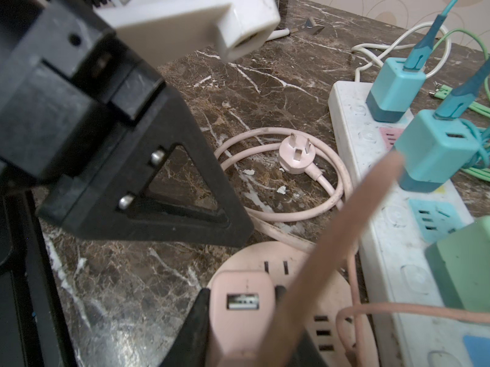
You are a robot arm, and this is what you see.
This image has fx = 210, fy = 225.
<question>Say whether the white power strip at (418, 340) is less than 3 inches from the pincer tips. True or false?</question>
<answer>false</answer>
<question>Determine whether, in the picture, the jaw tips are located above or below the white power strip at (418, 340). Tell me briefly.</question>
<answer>The jaw tips appear above the white power strip at (418, 340) in the picture.</answer>
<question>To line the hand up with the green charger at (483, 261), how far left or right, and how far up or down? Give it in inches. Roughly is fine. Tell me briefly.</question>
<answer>It needs 5 inches to the right and 0 inches up.</answer>
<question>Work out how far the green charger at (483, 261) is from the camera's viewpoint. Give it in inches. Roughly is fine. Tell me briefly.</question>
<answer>Depth: 4 inches.</answer>
